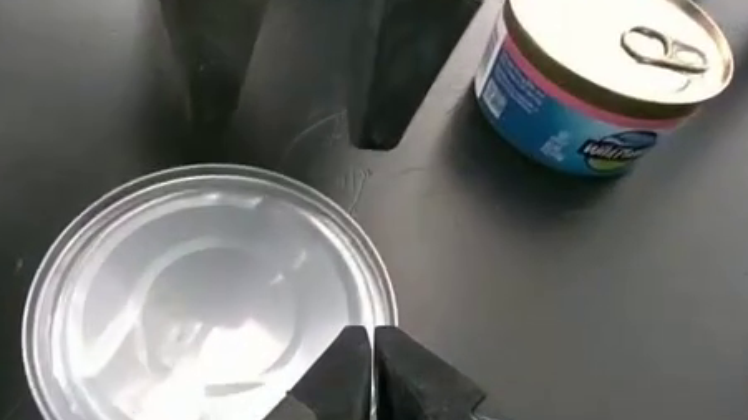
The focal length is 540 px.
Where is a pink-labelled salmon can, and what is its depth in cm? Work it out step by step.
Position in the image: (602, 58)
Endpoints: (493, 30), (698, 107)
Apparent span = √((698 - 493)² + (107 - 30)²) = 219 px
True span ≈ 7.4 cm
Depth = focal length · true span / apparent span = 540 · 7.4 / 219 = 18.2 cm
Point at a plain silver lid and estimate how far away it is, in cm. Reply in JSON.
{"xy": [209, 309], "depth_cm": 14.9}
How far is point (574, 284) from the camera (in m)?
0.180
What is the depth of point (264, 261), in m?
0.155
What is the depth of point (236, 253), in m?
0.154
